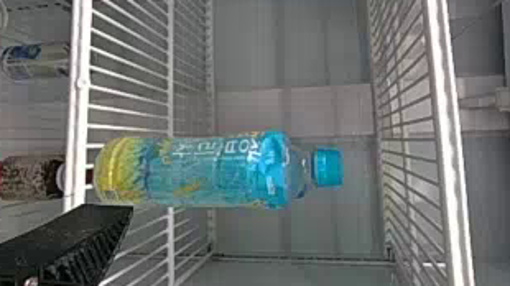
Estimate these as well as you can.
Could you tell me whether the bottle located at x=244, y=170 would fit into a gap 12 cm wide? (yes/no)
Yes.
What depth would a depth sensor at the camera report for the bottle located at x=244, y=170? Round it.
About 27 cm.
